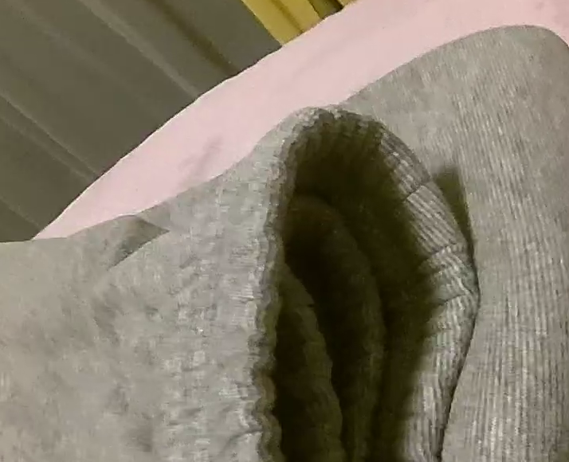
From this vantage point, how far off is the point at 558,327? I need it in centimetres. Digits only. 11.0
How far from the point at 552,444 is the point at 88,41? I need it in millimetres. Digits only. 1288
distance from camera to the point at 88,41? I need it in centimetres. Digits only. 120.3
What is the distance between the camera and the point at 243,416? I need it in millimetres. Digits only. 90
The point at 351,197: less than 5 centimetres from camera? no
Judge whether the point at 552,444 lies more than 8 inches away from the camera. no
